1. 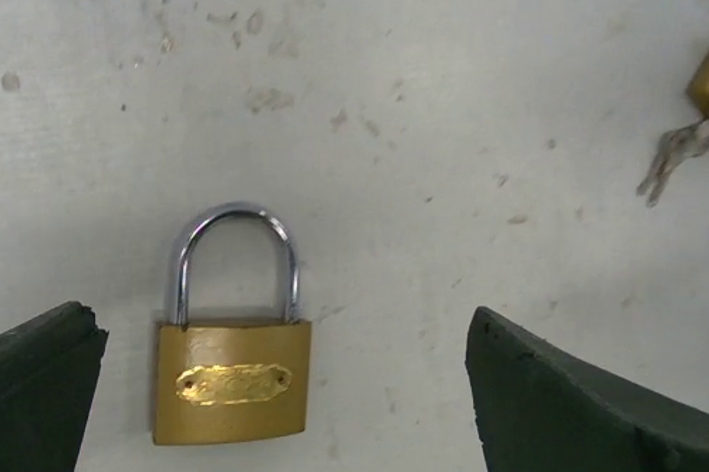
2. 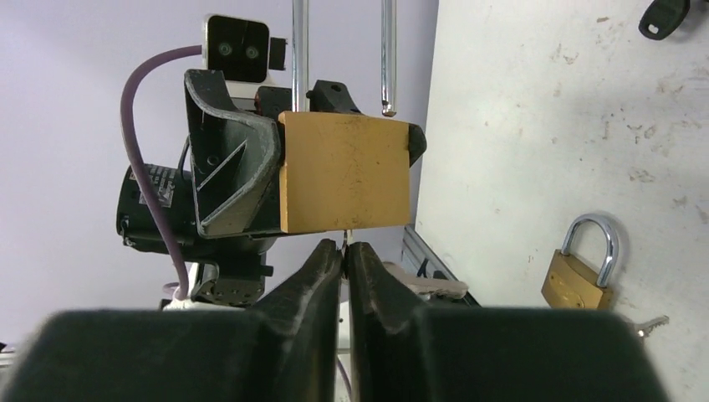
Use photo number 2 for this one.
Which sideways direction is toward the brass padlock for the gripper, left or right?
right

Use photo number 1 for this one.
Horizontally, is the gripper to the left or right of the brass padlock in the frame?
right

